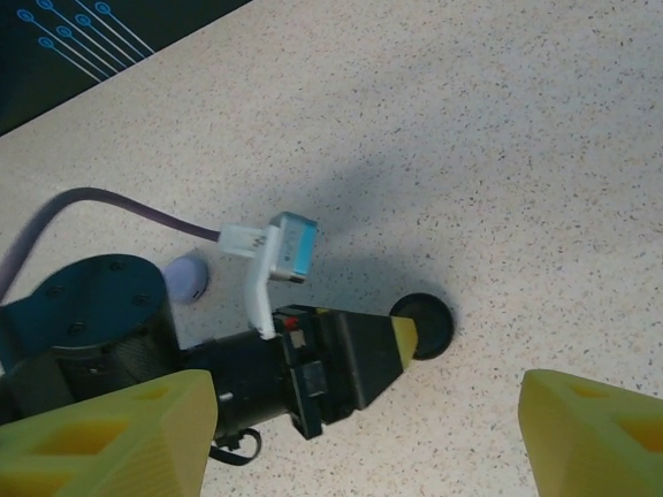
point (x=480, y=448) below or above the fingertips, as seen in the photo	below
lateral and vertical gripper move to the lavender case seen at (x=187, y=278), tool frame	left: 17 cm, then down: 17 cm
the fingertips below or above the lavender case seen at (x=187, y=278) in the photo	below
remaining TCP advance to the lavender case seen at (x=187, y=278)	31 cm
